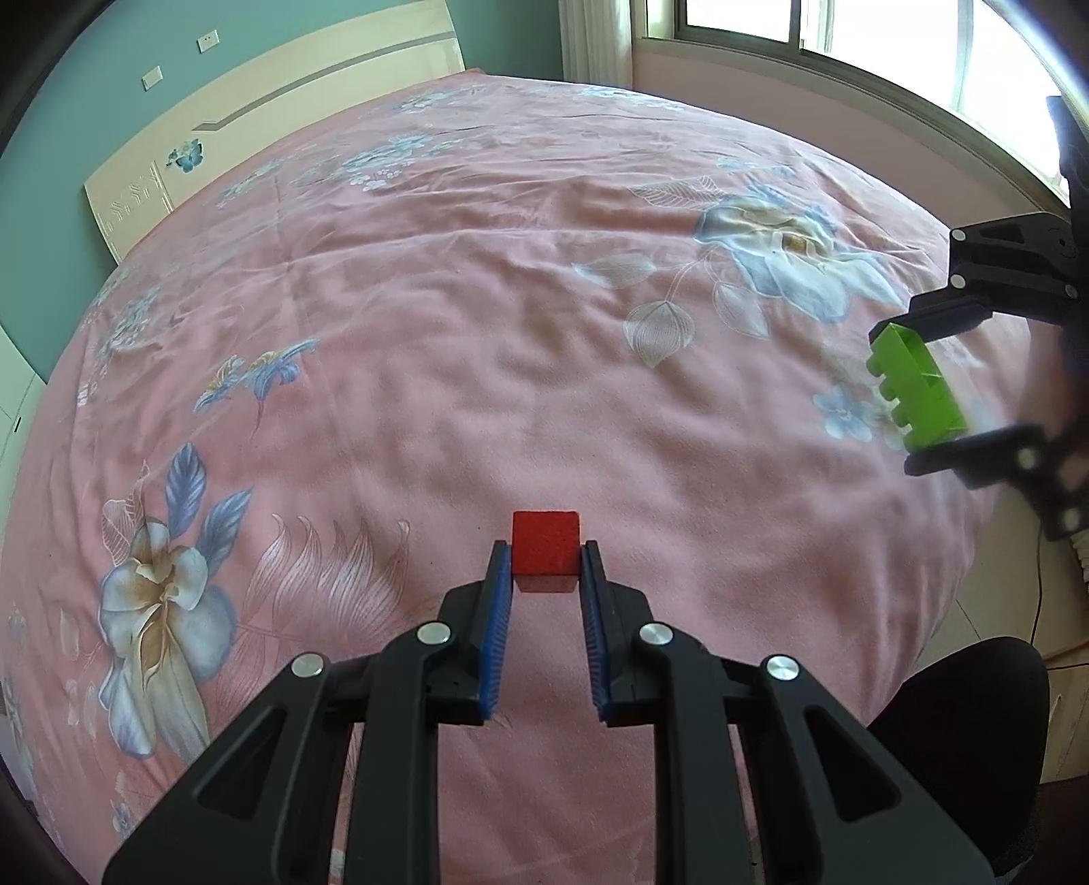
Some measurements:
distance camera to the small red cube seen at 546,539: 12.1 cm
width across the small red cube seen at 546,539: 2.0 cm
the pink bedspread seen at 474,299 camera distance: 29.2 cm
